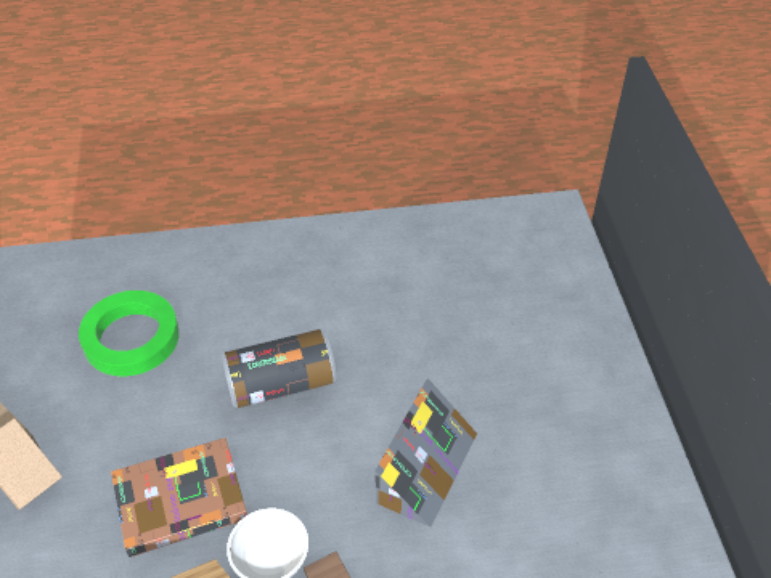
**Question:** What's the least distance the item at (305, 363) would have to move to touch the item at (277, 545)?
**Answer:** 13.2 cm

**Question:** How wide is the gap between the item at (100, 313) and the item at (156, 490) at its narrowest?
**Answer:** 13.3 cm

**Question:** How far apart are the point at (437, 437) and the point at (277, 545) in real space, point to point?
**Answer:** 20.5 cm

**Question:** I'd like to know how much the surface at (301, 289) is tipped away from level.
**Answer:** 0 degrees

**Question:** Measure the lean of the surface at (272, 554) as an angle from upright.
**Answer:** 90 degrees

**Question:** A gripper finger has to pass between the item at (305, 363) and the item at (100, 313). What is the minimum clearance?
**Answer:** 8.0 cm

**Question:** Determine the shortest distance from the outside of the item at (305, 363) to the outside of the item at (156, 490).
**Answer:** 3.8 cm

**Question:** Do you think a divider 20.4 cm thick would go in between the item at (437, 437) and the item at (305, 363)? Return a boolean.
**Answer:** false

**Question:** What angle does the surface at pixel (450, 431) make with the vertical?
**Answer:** 43 degrees

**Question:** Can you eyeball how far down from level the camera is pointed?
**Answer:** 49 degrees

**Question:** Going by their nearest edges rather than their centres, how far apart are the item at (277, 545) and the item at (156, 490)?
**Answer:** 0.6 cm

